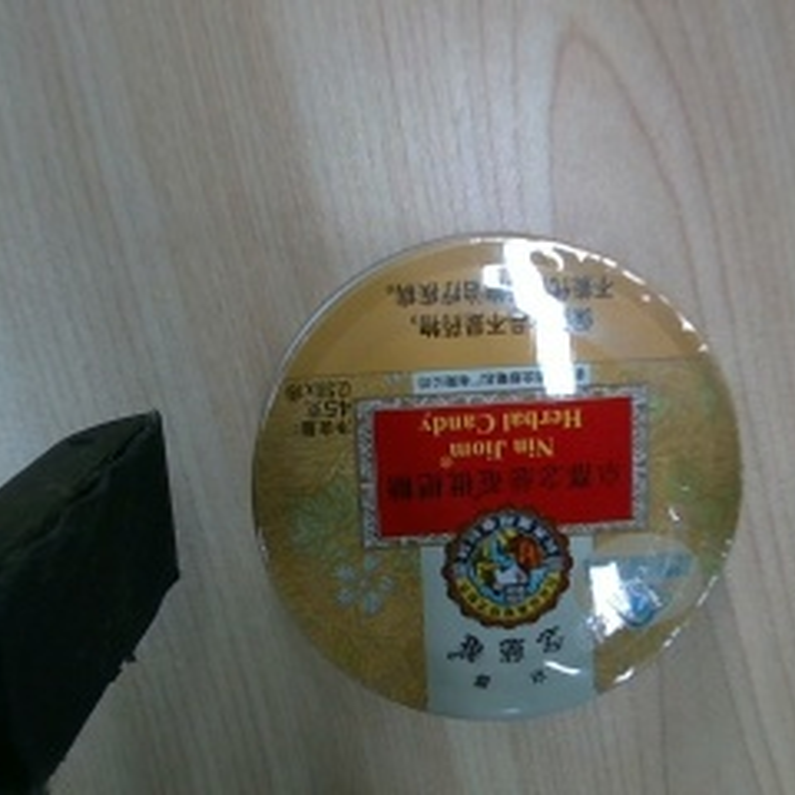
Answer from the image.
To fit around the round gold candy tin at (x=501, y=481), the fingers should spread 6.7 centimetres.
